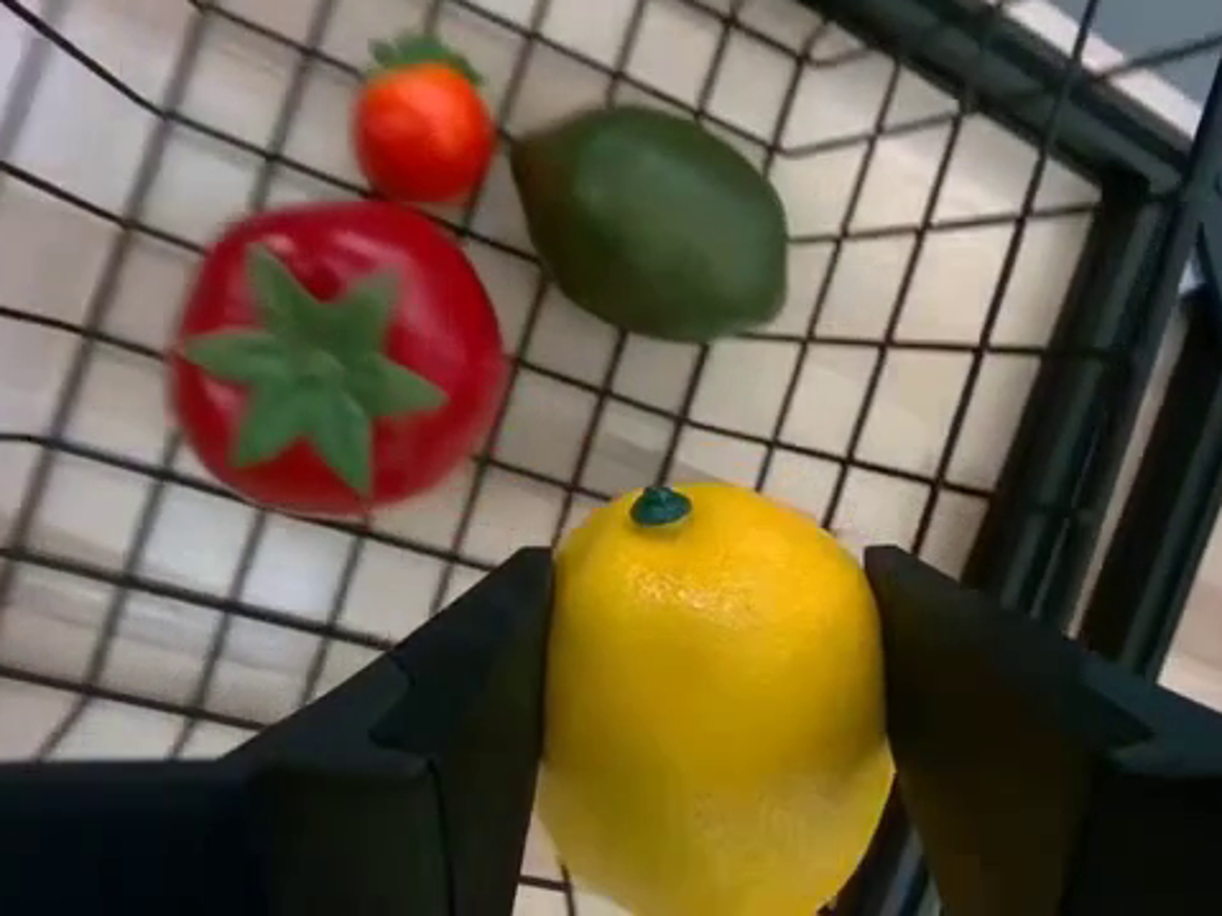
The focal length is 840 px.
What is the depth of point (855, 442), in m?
0.259
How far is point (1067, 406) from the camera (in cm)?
26.4
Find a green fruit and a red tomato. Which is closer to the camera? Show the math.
Green fruit: pixel (656, 213), depth ≈ 18.8 cm
Red tomato: pixel (338, 243), depth ≈ 16.4 cm
Depths: 16.4 < 18.8
Closer to the camera: red tomato
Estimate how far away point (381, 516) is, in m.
0.224
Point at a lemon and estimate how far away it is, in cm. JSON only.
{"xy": [718, 761], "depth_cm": 8.9}
